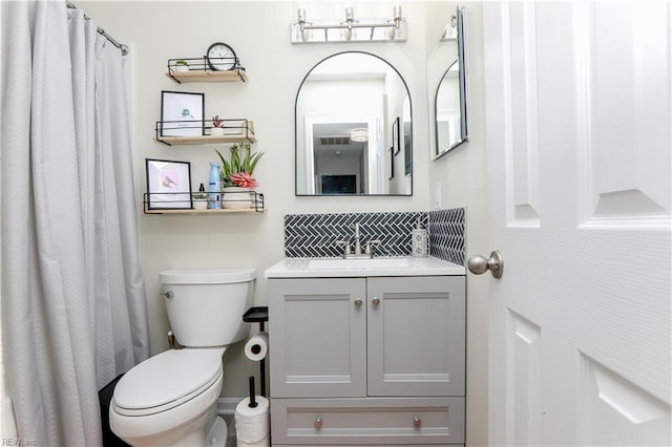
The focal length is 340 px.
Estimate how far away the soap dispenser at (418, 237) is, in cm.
178.2
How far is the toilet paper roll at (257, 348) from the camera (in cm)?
145.9
